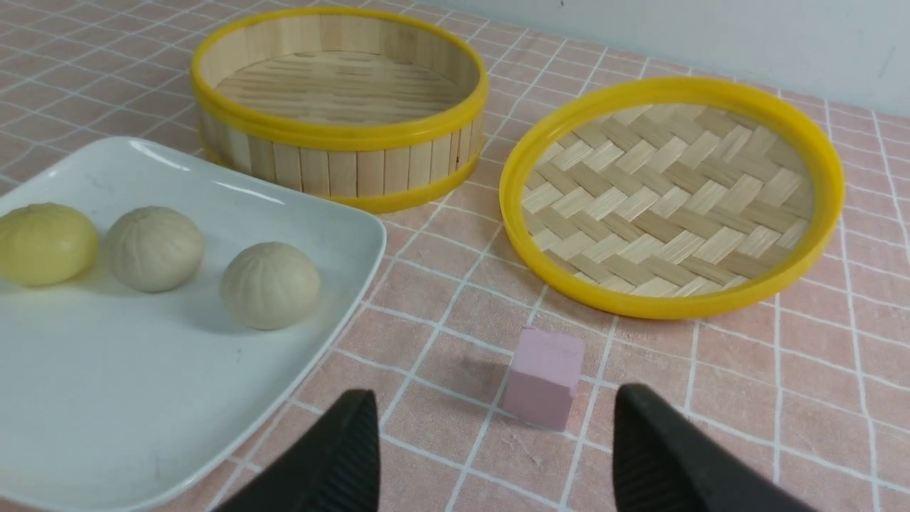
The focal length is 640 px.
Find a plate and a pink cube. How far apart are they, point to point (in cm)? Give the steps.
Plate: at (143, 385), depth ~ 32.9 cm
Pink cube: at (544, 368), depth ~ 32.0 cm
Gap in the image plane ~ 20.3 cm
Depth gap = 32.9 - 32.0 = 0.9 cm
Straight-line distance = sqrt(gap in the image plane**2 + depth gap**2) = sqrt(20.3**2 + 0.9**2) = 20.3 cm
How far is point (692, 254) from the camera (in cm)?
42.9
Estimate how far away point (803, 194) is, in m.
0.43
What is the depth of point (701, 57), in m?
0.73
